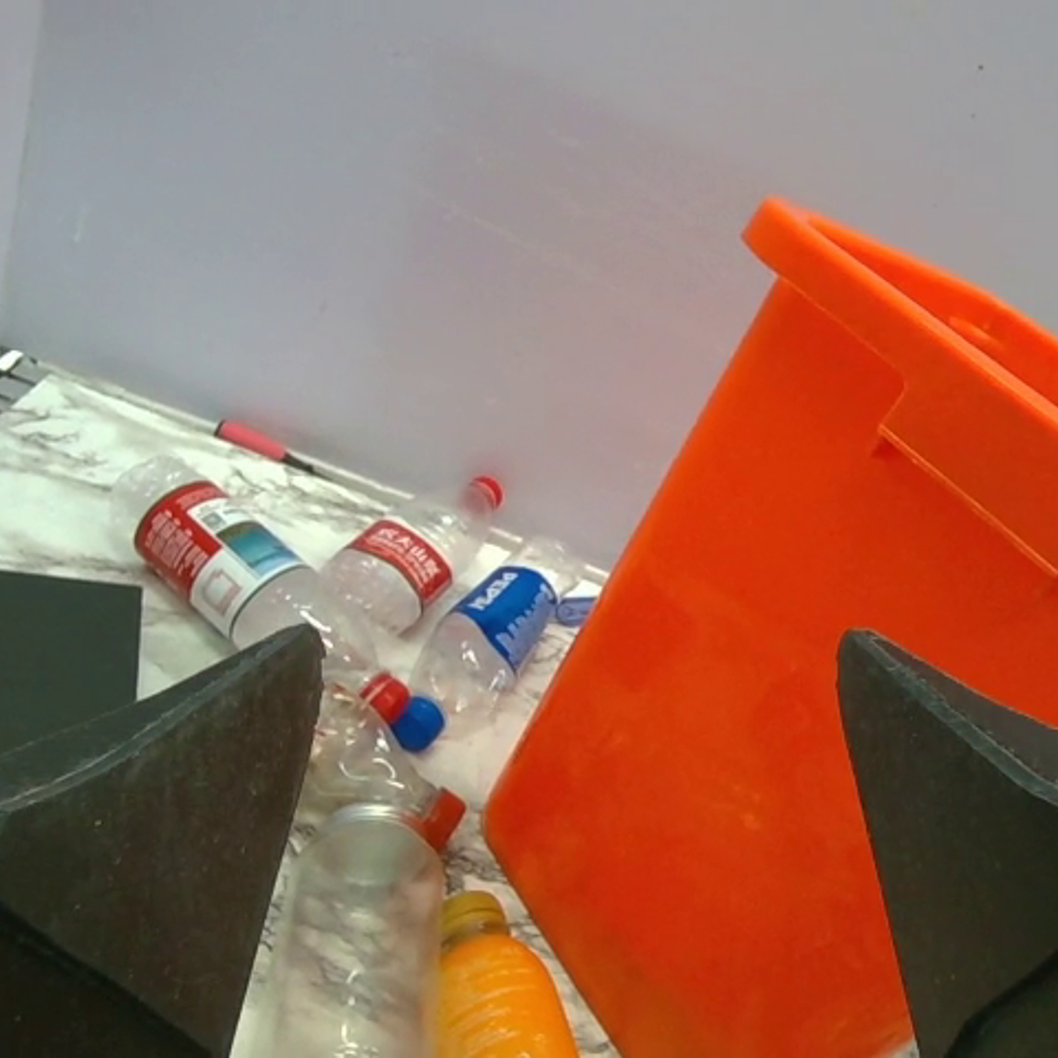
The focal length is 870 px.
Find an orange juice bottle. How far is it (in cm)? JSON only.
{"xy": [501, 1008], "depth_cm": 37.5}
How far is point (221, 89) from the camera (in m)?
0.575
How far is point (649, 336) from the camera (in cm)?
69.1
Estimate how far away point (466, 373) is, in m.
0.700
